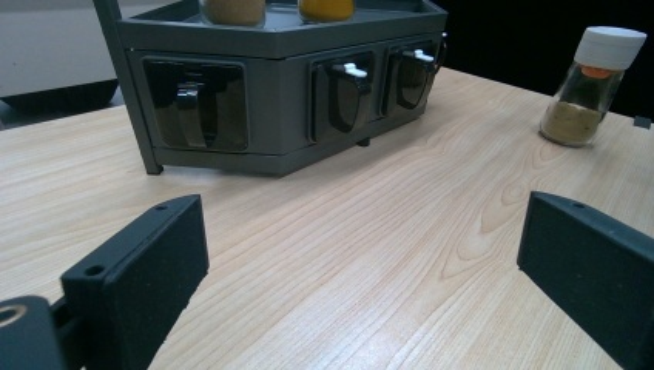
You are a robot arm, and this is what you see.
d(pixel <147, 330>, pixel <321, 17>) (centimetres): 38.0
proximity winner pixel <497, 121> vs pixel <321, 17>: pixel <321, 17>
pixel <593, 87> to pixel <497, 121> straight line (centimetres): 13.9
